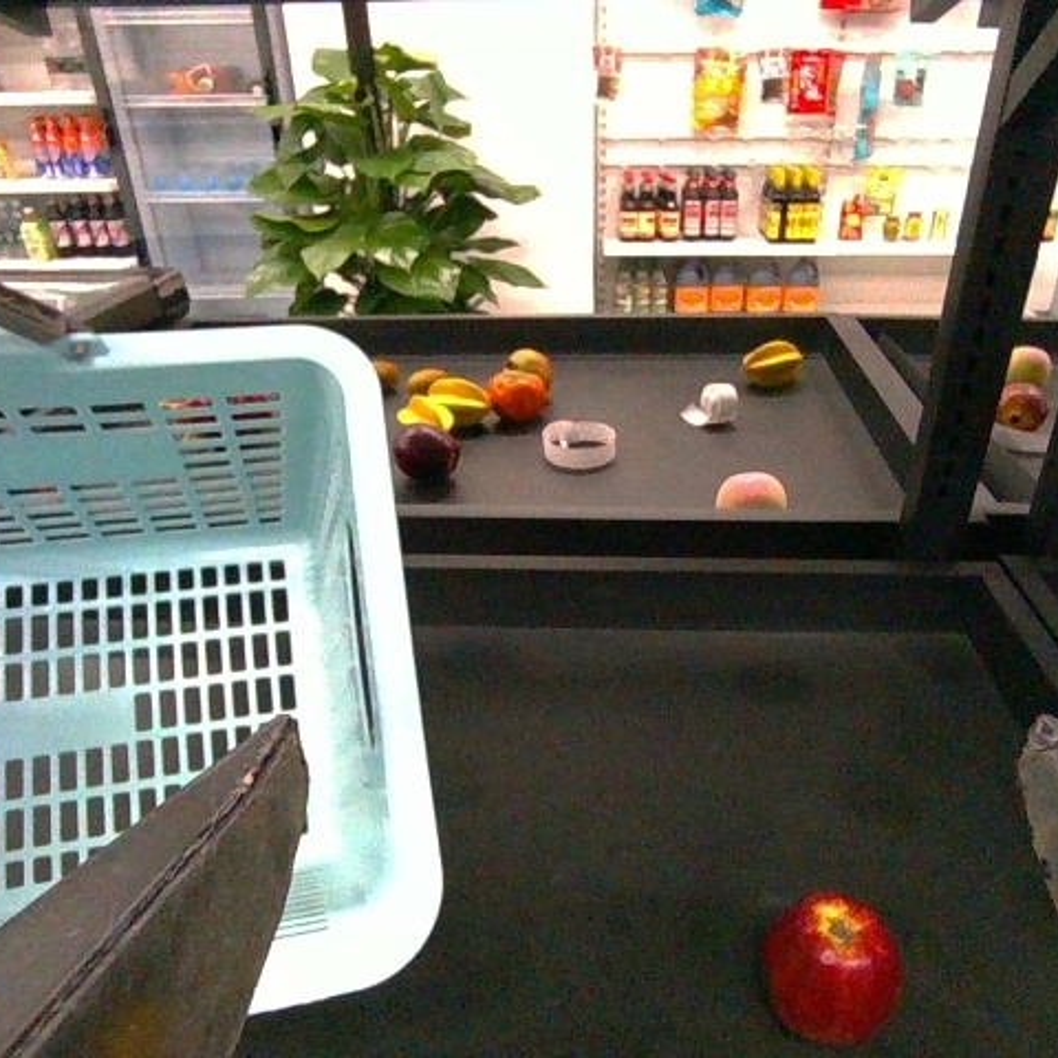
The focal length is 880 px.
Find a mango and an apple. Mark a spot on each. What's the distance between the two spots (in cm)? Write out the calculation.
Mango: pixel (457, 402), depth ≈ 126.1 cm
Apple: pixel (832, 966), depth ≈ 48.3 cm
Gap across the image ≈ 53.3 cm
Depth gap = 126.1 − 48.3 = 77.8 cm
Total distance = √(gap across the image² + depth gap²) = √(53.3² + 77.8²) = 94.3 cm
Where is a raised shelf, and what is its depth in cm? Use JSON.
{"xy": [638, 474], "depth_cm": 114.4}
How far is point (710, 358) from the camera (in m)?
1.529
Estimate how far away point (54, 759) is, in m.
0.474
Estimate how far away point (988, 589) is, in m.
0.807
